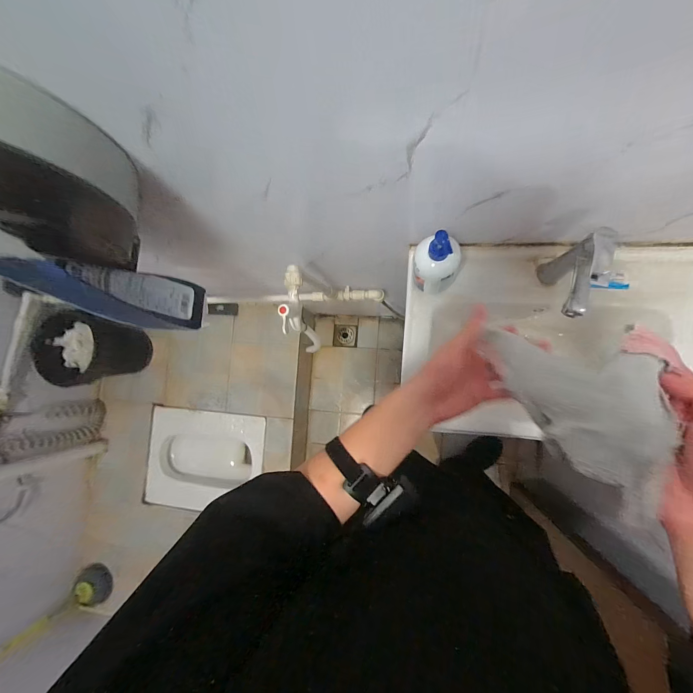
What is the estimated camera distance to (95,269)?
45.1cm

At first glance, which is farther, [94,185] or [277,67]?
[277,67]

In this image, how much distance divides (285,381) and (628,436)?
3.694 feet

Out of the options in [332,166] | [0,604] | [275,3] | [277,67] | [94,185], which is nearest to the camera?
[94,185]

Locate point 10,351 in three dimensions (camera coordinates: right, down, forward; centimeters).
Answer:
(-109.0, 1.6, 100.6)

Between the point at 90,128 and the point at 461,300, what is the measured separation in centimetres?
61.4

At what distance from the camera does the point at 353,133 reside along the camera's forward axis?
31.34 inches

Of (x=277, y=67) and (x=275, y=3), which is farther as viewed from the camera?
(x=277, y=67)

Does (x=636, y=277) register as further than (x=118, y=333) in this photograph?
No

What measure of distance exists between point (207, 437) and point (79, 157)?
1.274 metres

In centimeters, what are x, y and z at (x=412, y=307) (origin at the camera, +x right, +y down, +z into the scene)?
(13.0, -7.6, 60.9)

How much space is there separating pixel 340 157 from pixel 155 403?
3.999 ft

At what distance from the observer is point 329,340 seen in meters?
1.441

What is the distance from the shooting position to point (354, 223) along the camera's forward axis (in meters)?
1.004

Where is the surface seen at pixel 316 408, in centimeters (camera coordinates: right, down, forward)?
(-13.7, 28.5, 143.3)

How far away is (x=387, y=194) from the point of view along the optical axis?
3.186 ft

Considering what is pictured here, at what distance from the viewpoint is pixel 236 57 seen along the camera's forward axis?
21.18 inches

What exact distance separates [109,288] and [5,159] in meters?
0.194

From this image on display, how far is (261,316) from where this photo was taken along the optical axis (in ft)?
4.199

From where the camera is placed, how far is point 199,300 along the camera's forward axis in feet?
2.074

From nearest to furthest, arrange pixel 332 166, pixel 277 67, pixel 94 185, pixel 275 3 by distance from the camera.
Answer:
1. pixel 94 185
2. pixel 275 3
3. pixel 277 67
4. pixel 332 166

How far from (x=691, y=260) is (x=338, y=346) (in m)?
1.119

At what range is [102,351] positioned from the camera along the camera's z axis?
1.140m
